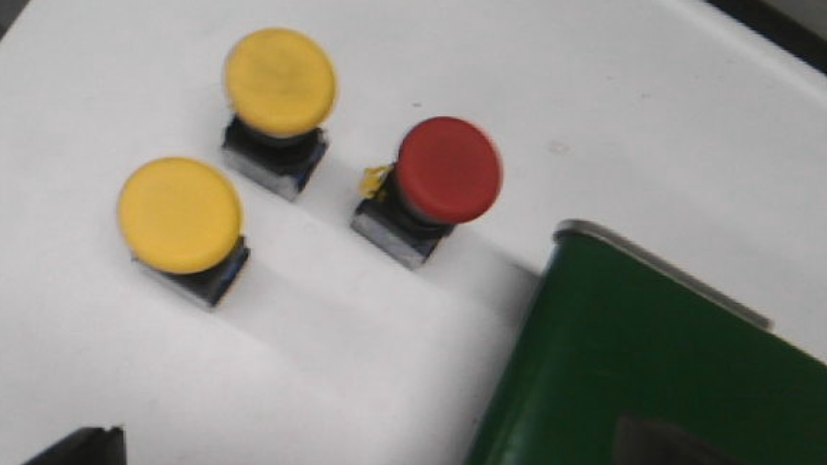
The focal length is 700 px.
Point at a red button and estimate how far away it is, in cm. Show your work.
Position in the image: (449, 168)
Opposite edges: (406, 138), (492, 202)
Size in pixels = sqrt((492 - 406)^2 + (202 - 138)^2) = 107 px
Physical size: about 3.7 cm
Depth = focal length * physical size / size in pixels = 700 * 3.7 / 107 = 24.2 cm
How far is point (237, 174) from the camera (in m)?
0.31
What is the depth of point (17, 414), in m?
0.27
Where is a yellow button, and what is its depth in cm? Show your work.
Position in the image: (178, 210)
Opposite edges: (119, 215), (241, 215)
Size in pixels = 241 - 119 = 122 px
Physical size: about 3.7 cm
Depth = focal length * physical size / size in pixels = 700 * 3.7 / 122 = 21.2 cm
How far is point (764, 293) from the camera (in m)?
0.34
